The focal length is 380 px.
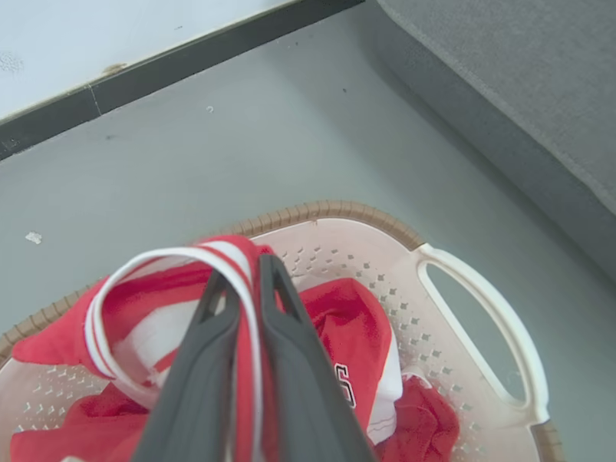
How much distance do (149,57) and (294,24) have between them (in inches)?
8.52

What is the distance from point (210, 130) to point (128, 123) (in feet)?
0.311

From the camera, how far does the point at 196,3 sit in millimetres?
379

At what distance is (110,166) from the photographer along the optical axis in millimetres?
373

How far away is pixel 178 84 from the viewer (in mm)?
441

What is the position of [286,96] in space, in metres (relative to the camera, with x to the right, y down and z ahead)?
(-0.027, -0.171, 0.467)

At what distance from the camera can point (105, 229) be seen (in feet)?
1.128

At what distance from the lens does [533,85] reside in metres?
0.322

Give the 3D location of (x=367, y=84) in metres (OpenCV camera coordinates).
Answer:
(0.079, -0.195, 0.500)

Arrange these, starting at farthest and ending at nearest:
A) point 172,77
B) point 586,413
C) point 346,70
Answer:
point 346,70, point 172,77, point 586,413

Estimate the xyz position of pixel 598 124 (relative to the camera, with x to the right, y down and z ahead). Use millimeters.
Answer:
(220, -81, 303)

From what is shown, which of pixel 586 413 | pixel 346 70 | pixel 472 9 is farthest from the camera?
pixel 346 70

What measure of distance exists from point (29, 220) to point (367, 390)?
338mm

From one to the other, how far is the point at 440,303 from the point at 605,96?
0.662 ft

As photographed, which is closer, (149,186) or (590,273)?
(149,186)

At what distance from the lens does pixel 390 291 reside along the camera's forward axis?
26.5 cm

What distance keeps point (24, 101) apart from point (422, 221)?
0.433 metres

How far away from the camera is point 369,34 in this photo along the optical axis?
21.27 inches

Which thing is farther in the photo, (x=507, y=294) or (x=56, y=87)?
(x=507, y=294)

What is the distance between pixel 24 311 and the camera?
0.296 meters

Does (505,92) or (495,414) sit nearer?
(495,414)

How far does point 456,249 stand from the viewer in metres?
0.420

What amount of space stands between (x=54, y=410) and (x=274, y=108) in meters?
0.376
